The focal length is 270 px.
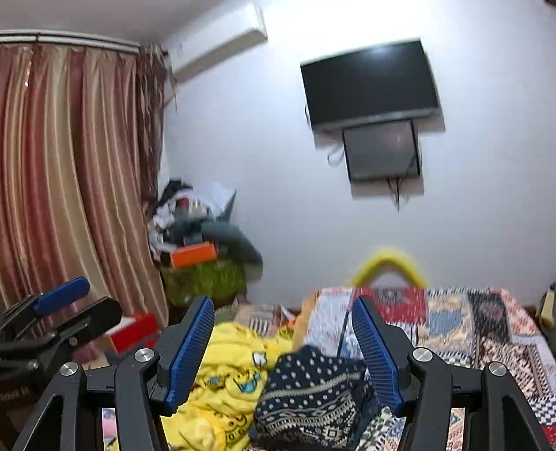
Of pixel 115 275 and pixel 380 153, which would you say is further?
pixel 115 275

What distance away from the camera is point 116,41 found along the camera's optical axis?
5.192ft

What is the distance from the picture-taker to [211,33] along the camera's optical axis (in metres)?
1.581

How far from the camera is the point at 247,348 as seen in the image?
0.642 metres

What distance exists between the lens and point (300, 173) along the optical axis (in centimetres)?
164.1

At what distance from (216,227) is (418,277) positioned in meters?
1.251

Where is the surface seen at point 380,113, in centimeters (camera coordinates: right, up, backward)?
(53.1, 58.3, -126.5)

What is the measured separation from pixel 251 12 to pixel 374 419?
2.089 metres

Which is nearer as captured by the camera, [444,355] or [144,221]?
[444,355]

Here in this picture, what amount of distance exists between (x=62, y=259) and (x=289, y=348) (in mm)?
1438

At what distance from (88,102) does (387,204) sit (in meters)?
2.094

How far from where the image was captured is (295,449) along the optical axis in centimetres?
36.3

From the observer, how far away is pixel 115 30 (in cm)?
146.6

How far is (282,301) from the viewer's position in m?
1.884

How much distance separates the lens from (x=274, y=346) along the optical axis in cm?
69.6

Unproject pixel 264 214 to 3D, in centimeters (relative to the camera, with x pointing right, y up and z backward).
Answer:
(-8.8, 7.7, -181.9)

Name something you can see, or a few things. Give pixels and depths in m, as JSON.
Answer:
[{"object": "dark folded cloth", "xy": [315, 401], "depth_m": 0.425}]

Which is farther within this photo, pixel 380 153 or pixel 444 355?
pixel 380 153
